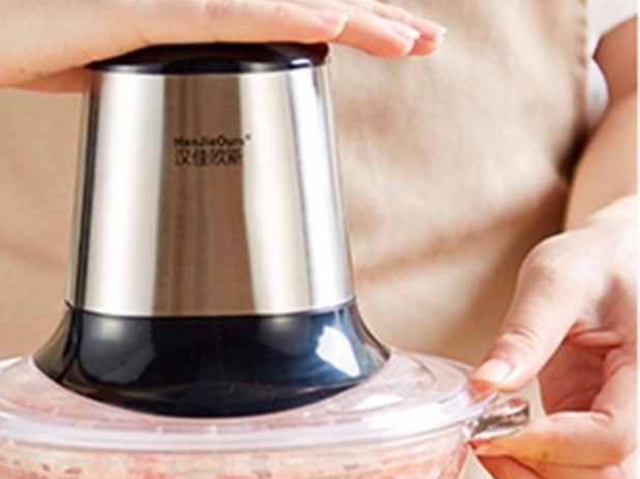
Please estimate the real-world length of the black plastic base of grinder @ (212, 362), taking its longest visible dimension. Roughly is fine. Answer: Probably 0.12 m.
